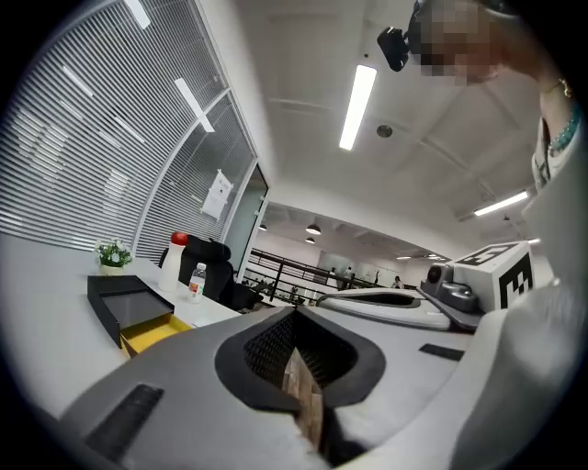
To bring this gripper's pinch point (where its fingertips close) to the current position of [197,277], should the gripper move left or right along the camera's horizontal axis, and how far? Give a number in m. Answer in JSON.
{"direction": "left", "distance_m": 0.471}

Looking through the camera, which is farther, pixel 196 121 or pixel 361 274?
pixel 361 274

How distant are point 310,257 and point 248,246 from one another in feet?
8.487

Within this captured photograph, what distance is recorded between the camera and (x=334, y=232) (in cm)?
475.6

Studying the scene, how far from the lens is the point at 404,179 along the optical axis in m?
2.712

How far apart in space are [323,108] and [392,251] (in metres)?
4.952

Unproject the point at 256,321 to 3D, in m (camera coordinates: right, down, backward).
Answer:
(-0.024, 0.054, -0.077)

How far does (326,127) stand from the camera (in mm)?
2081

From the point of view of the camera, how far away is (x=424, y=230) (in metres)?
2.580

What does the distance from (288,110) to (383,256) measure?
5157 millimetres

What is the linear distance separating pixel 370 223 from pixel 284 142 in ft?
8.285

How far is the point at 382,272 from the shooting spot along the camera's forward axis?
4470 millimetres

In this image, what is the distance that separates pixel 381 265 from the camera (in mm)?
4535

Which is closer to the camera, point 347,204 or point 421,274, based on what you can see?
point 347,204

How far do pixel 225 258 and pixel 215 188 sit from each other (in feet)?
2.621

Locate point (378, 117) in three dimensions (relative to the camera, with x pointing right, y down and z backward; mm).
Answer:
(1273, -1842, -1558)

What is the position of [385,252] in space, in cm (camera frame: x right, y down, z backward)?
(329.9, 63.2, -456.0)

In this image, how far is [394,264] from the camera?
4486mm

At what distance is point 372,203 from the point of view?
2.744 metres

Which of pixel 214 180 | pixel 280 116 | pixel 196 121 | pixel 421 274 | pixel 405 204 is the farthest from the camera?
pixel 421 274

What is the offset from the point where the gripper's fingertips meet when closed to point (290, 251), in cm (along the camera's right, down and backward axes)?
(-18.1, 49.1, -476.4)

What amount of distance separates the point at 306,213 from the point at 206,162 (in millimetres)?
2148

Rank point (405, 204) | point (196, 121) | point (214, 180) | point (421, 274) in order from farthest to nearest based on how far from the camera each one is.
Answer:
point (421, 274) → point (405, 204) → point (214, 180) → point (196, 121)

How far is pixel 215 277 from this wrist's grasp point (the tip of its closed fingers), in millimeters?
998

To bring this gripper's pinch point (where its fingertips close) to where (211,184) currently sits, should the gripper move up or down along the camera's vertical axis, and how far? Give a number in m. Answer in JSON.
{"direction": "up", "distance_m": 0.603}

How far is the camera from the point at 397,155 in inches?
83.87

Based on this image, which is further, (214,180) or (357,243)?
(357,243)
